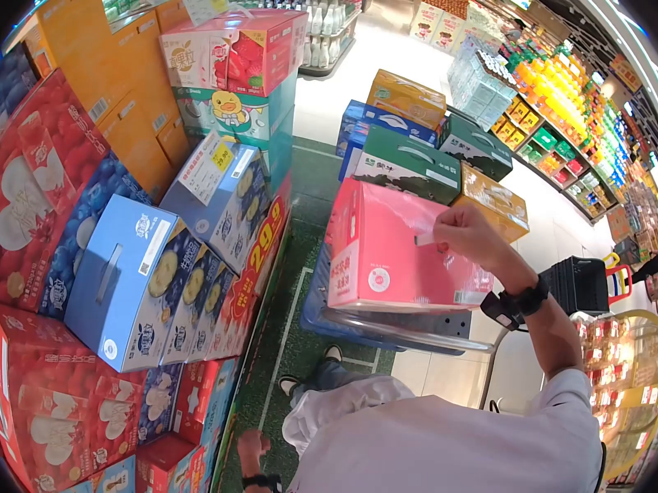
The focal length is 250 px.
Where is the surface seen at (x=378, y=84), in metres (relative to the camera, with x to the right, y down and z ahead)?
(0.162, -0.537, 0.699)

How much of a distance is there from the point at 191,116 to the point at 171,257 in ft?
1.333

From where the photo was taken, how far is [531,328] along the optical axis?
0.865 feet

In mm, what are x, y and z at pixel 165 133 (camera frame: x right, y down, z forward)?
(-412, -291, 496)

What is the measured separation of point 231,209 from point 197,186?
0.100 m

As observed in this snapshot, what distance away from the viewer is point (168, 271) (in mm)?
344

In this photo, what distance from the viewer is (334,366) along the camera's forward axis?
3.690 ft

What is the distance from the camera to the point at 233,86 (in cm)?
40.1

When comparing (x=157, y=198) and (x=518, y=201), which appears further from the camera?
(x=518, y=201)

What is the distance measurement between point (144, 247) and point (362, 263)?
32.8 cm

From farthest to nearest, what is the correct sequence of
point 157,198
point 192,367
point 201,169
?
point 192,367 → point 157,198 → point 201,169

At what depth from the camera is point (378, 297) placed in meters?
0.328

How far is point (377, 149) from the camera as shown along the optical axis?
577 mm

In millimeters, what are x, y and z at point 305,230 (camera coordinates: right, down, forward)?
(-145, -103, 1591)

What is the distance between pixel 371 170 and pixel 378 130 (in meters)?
0.114

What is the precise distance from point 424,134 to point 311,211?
1004 mm

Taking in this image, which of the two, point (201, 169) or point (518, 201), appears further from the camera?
point (518, 201)

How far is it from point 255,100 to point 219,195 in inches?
8.73

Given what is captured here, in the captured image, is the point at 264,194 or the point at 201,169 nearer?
the point at 201,169

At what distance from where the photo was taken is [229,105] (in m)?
0.475

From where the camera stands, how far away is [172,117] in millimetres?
496

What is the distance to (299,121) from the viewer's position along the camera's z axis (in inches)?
74.08

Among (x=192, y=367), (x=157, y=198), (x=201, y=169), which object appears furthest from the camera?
(x=192, y=367)
